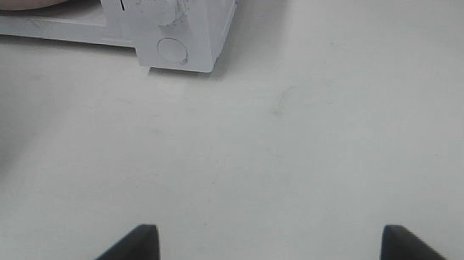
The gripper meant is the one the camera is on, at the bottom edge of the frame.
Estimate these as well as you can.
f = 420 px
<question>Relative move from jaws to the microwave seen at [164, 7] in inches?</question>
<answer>left: 4.1, up: 1.9, forward: 14.4</answer>
